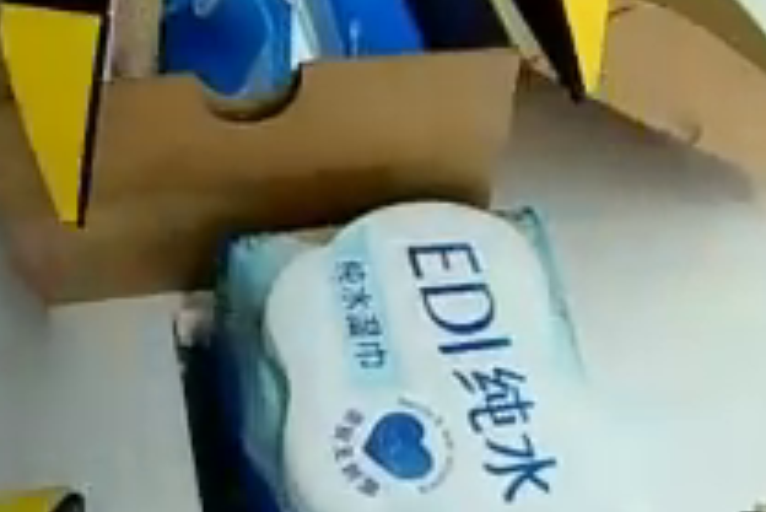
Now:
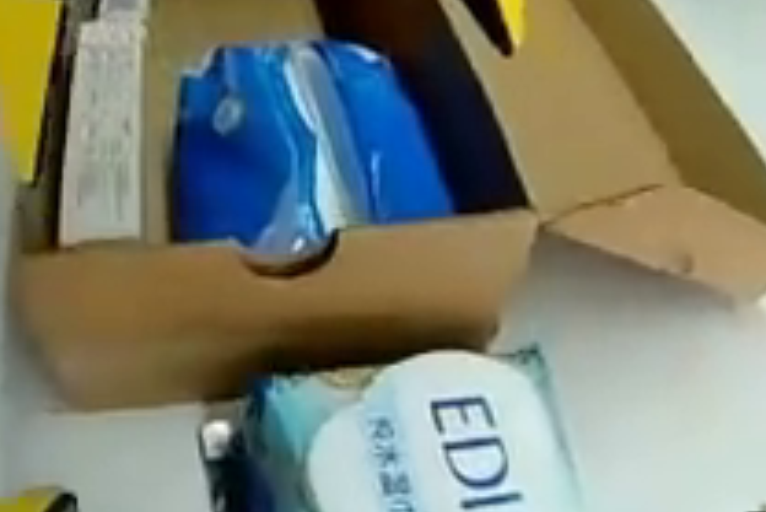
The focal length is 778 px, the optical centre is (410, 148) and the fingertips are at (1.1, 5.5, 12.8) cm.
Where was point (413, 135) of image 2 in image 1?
[397, 9]
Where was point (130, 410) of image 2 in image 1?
[101, 300]
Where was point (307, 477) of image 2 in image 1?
[265, 321]
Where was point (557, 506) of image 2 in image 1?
[552, 358]
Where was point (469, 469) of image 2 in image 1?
[450, 314]
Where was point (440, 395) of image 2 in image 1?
[419, 241]
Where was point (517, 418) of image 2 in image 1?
[506, 266]
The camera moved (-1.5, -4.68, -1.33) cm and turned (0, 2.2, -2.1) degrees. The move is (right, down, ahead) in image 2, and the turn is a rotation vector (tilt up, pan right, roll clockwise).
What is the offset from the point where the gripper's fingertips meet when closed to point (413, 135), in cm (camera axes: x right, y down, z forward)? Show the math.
Match in image 1: (397, 9)
Lens distortion: small
With the camera's turn undone = (397, 9) rotated by (0, -2.2, 2.1) degrees = (372, 8)
Shift in y = 8 - 135 = -127 px
Pixels from centre = 8 - 148 = -140 px
Depth = (focal length × move down - pixels from centre × move ahead) / shift = (778 × (-4.68) - (-140) × (-1.33)) / (-127) = (-3641.04 - 186.2) / (-127) = -3827.24 / (-127) = 30.1 cm
Right of the camera = (x - centre x) × depth / focal length = (413 - 410) × 30.1 / 778 = 0.1 cm
Down from the camera = (y - centre y) × depth / focal length = (135 - 148) × 30.1 / 778 = -0.5 cm
From the fingertips = (right, down, depth) - fingertips = (0.1, -0.5, 30.1) - (1.1, 5.5, 12.8) = (-1.0, -6.0, 17.3) cm
Between the fingers? no
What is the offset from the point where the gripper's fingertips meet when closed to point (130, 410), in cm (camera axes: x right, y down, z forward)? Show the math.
Match in image 1: (101, 300)
Lens distortion: too large to triangulate
Depth by eye ≈ 25.5 cm
Right of the camera ≈ -10.0 cm
Down from the camera ≈ 9.4 cm
From the fingertips = (right, down, depth) - fingertips = (-10.0, 9.4, 25.5) - (1.1, 5.5, 12.8) = (-11.1, 3.9, 12.7) cm
Between the fingers? no
